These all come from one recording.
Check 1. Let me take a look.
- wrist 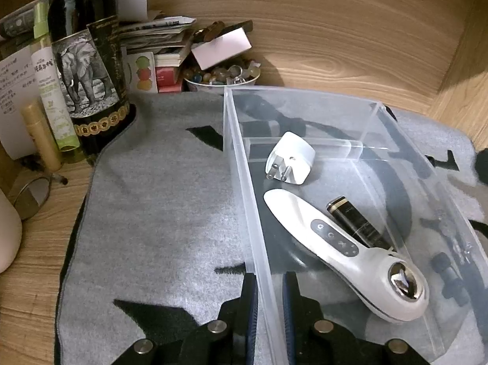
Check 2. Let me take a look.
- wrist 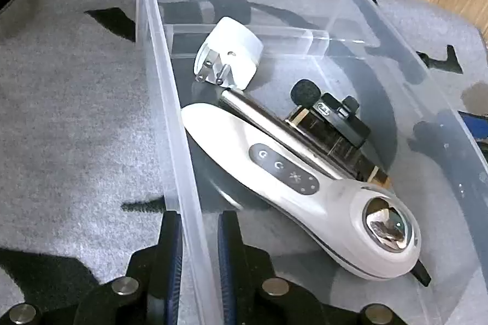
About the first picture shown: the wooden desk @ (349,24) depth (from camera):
285 millimetres.
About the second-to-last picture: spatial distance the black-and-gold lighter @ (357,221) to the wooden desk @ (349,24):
340 millimetres.
